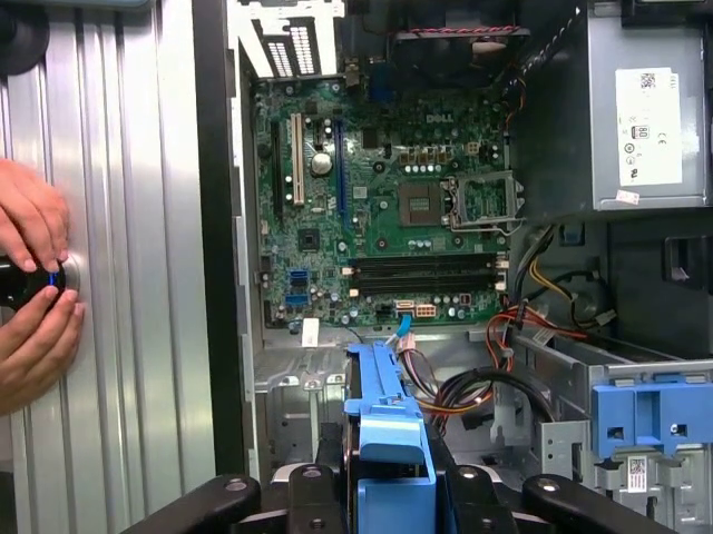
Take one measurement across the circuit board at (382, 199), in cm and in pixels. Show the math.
True span ≈ 21.8 cm
Edge pixels: (381, 103), (384, 323)
Span in pixels = √((384 - 381)² + (323 - 103)²) = 220 px
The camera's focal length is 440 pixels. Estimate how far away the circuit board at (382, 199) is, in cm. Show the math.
Depth = focal length × true span / span in pixels = 440 × 21.8 / 220 = 43.6 cm
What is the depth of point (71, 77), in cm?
44.4
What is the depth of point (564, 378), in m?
0.330
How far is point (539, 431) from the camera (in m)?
0.299
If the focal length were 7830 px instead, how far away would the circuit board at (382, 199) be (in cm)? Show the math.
Depth = focal length × true span / span in pixels = 7830 × 21.8 / 220 = 775.9 cm
